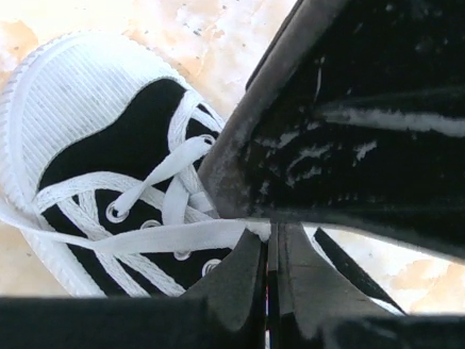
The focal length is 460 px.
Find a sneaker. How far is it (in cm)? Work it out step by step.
Location: (106, 128)
Edge pixels: (45, 265), (195, 90)
Span in the image = sqrt((195 - 45)**2 + (265 - 90)**2) = 230 px
True span ~ 9.2 cm
Distance from the camera = focal length * true span / span in the image = 460 * 9.2 / 230 = 18.4 cm
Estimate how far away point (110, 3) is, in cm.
24.5
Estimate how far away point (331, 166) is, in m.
0.08
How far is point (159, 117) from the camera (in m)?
0.19
